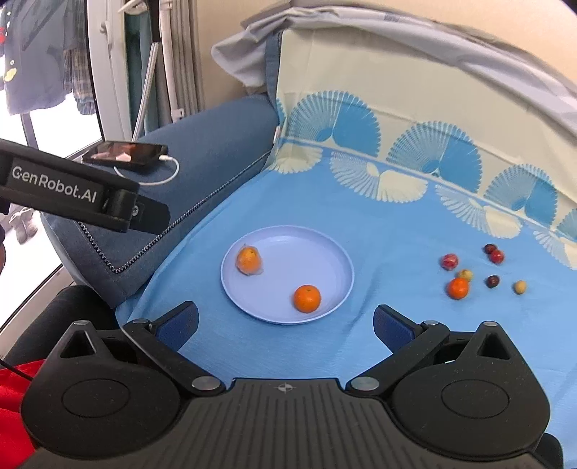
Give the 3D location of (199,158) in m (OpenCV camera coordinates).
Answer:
(-0.168, -0.160, 0.484)

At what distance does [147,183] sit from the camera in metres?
0.378

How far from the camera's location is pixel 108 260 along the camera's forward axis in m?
0.322

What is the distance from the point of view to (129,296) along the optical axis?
0.349 meters

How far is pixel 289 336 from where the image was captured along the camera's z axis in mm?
342

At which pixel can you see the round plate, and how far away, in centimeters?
[339,263], 43.2 centimeters

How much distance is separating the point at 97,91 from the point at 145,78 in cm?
33.5

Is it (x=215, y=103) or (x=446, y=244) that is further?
(x=215, y=103)

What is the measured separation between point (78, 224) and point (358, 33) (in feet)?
2.504

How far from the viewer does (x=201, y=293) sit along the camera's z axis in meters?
0.389

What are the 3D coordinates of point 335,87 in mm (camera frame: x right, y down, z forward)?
(133, -423, 644)

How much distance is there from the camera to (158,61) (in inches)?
26.73

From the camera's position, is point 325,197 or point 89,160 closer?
point 89,160

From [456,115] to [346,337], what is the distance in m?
0.623

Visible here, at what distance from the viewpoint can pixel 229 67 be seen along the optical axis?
70.7 centimetres

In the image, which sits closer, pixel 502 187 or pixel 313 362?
pixel 313 362

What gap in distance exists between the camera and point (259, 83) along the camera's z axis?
759 millimetres

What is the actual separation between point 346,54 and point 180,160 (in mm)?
526
